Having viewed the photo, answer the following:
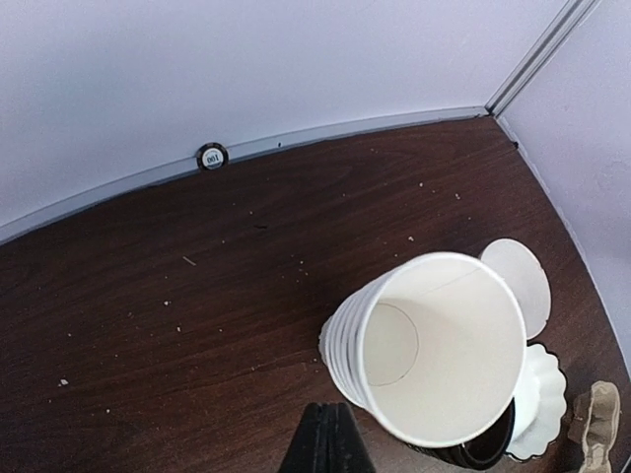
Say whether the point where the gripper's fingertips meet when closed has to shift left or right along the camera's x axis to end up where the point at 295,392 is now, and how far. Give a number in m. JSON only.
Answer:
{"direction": "left", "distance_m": 0.028}

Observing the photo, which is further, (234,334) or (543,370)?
(543,370)

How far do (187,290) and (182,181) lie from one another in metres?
0.13

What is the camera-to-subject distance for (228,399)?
0.27 meters

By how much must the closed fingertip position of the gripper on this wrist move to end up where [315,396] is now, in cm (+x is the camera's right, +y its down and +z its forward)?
(-1.0, 8.9, 20.0)

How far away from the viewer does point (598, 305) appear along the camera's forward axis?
1.432 feet

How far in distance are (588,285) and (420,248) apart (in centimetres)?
35.0

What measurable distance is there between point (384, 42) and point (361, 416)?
0.41m

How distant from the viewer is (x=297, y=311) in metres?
0.32

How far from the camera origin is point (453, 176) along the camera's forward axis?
1.471 feet

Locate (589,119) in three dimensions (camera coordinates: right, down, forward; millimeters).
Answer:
(462, -222, 423)

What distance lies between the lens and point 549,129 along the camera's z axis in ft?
1.65

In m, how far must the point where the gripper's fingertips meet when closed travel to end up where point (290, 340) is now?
0.22

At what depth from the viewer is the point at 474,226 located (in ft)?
1.39

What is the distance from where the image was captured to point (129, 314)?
280mm

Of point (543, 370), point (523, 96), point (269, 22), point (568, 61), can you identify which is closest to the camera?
point (269, 22)

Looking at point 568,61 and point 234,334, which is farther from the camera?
point 568,61

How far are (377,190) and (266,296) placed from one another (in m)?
0.19

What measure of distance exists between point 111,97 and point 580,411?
0.67 meters

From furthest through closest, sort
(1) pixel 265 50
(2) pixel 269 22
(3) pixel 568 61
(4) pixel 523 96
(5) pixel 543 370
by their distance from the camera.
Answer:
(4) pixel 523 96, (3) pixel 568 61, (5) pixel 543 370, (1) pixel 265 50, (2) pixel 269 22

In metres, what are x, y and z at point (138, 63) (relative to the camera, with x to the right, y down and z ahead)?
(-0.165, -0.162, 0.232)

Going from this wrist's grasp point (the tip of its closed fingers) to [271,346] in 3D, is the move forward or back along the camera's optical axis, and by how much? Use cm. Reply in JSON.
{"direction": "forward", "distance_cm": 21.0}

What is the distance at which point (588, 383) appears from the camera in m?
0.37

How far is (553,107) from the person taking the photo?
476 millimetres

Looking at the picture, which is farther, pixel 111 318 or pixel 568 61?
pixel 568 61

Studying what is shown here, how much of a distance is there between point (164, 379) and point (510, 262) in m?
0.40

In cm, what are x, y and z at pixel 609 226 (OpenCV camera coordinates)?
(52.1, -3.7, 45.0)
